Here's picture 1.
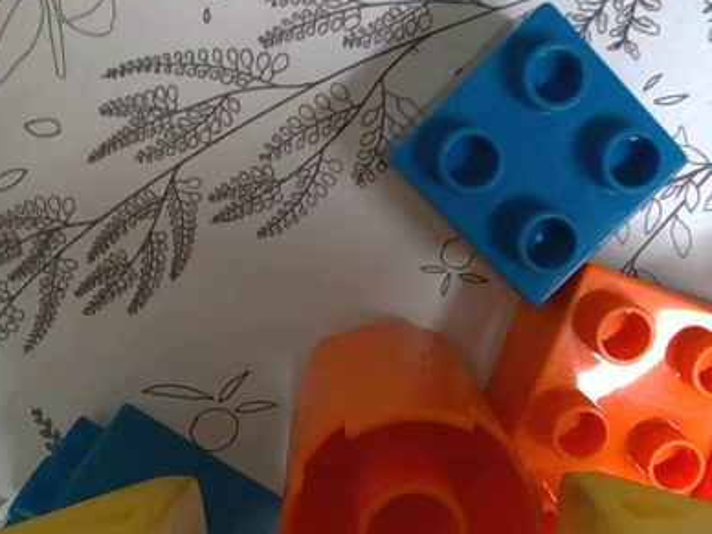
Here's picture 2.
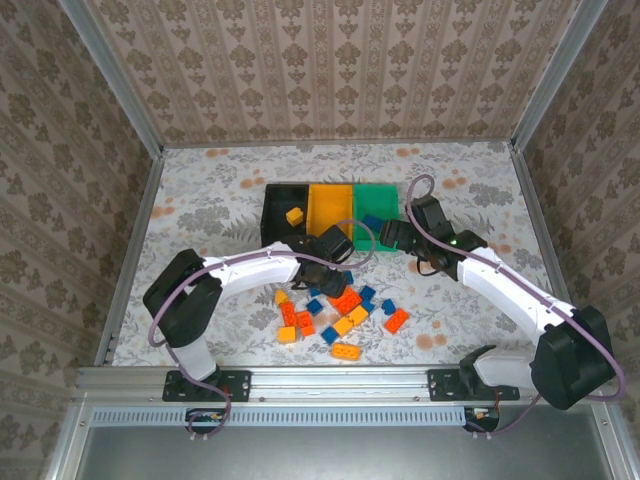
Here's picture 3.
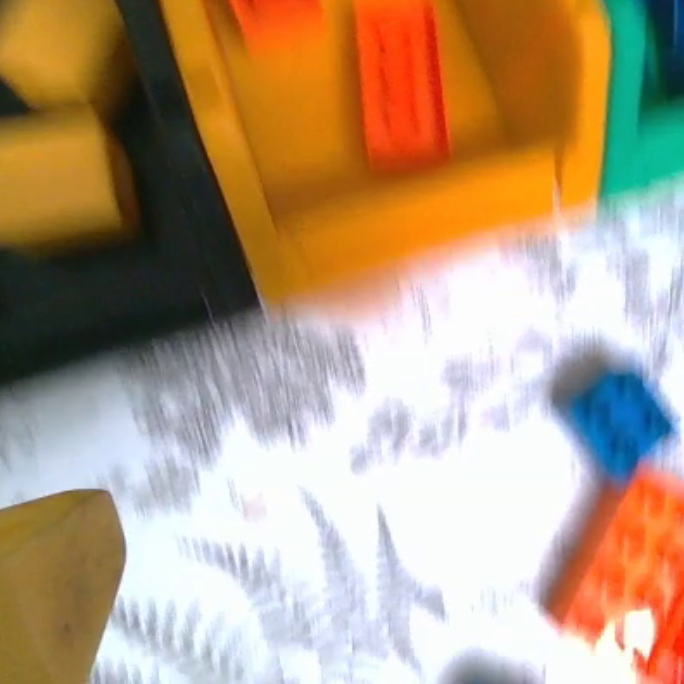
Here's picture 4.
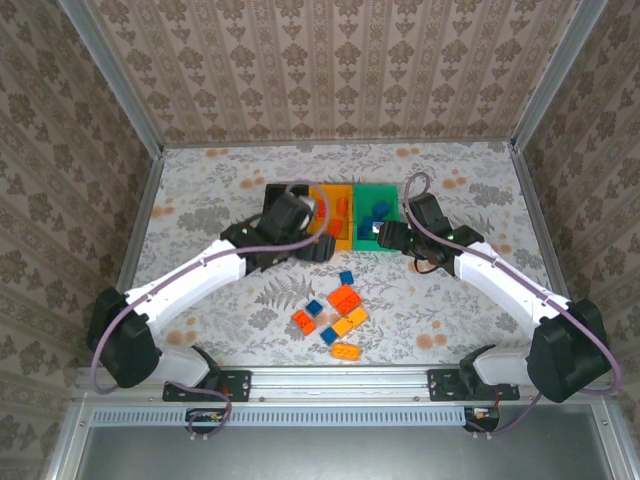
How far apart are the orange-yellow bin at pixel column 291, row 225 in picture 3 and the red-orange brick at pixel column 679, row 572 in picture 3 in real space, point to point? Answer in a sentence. The red-orange brick at pixel column 679, row 572 in picture 3 lies at a distance from the orange-yellow bin at pixel column 291, row 225 in picture 3 of about 17.8 centimeters.
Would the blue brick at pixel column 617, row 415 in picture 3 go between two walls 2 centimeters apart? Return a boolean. False
